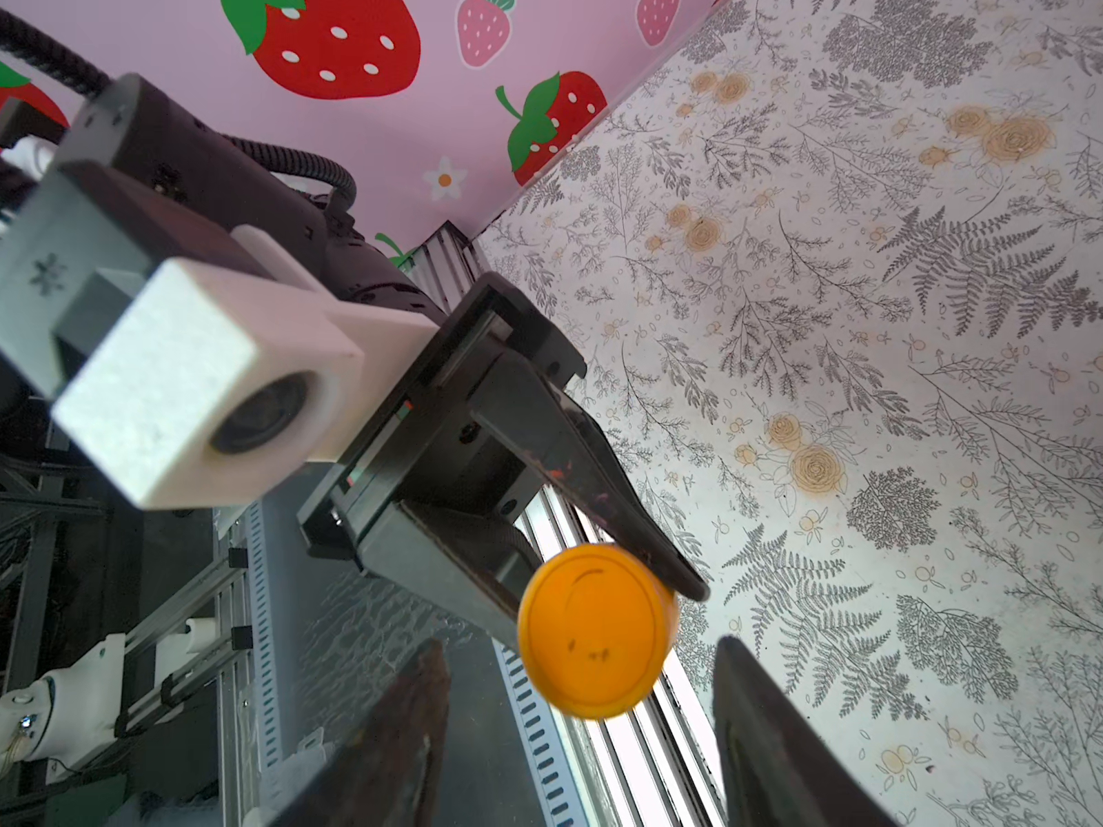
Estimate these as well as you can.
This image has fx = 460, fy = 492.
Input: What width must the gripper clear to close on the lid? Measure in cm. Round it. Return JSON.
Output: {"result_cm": 3}
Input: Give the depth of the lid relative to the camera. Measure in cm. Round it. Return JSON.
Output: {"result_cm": 10}
